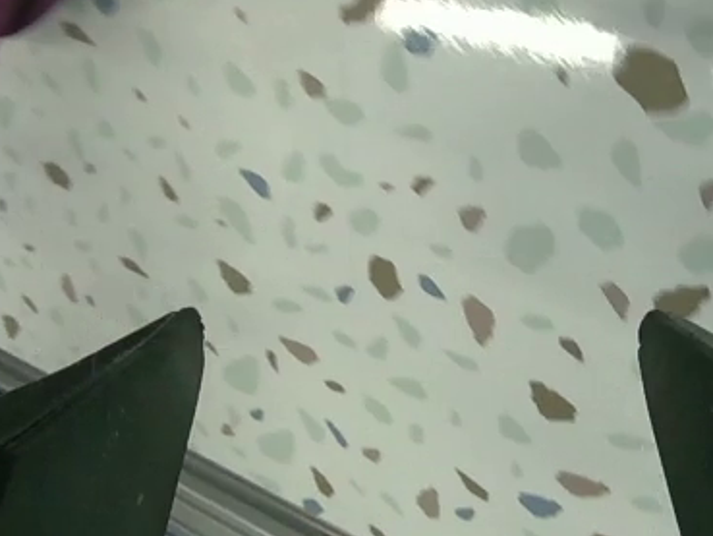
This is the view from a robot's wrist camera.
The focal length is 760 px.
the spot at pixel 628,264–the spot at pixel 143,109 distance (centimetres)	21.0
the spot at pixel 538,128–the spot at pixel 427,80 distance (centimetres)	3.9
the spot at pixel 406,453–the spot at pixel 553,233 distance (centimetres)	14.5
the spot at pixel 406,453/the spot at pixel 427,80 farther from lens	spot at pixel 406,453
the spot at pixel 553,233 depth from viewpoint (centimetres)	23.8
